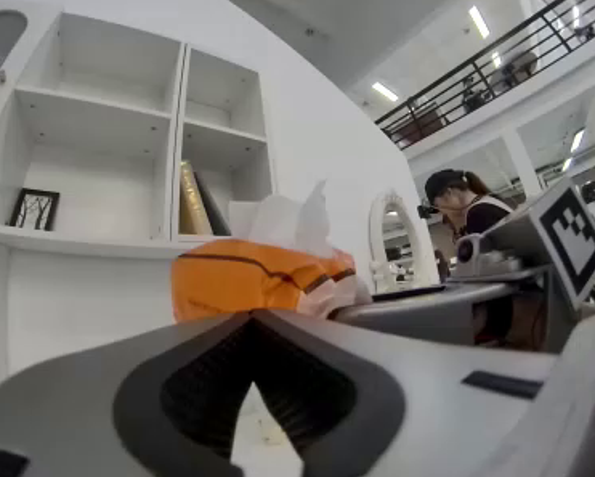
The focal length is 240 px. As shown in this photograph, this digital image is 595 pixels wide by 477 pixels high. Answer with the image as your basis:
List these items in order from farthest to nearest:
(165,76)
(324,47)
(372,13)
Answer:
(324,47) → (372,13) → (165,76)

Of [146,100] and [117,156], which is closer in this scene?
[117,156]

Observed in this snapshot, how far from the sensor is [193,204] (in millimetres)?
556

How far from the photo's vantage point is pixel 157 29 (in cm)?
73.6

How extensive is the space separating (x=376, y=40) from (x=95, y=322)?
17.386 ft

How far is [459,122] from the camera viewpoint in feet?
10.04

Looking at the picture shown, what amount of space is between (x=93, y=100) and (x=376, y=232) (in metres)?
1.29

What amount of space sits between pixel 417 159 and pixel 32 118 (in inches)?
174.85

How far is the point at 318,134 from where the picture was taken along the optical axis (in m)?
1.28

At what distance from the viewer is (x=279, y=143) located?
105.1cm

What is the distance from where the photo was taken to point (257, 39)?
3.982ft

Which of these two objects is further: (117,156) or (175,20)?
(175,20)

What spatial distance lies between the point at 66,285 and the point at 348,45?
5593mm

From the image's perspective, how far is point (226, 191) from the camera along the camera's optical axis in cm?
79.0

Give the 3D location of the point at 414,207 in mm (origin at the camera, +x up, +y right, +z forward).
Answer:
(208, 899, 1834)

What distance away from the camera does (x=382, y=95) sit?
15.504 ft

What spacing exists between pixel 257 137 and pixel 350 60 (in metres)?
4.88

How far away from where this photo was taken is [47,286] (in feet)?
1.33

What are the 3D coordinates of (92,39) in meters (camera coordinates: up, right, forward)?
(0.565, -0.571, 0.382)

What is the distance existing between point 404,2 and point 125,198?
5.10m

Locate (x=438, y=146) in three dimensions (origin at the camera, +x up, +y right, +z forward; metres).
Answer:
(1.313, 2.248, 3.484)

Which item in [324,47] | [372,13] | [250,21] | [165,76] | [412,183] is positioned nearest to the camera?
[165,76]

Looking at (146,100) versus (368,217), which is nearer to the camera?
(146,100)
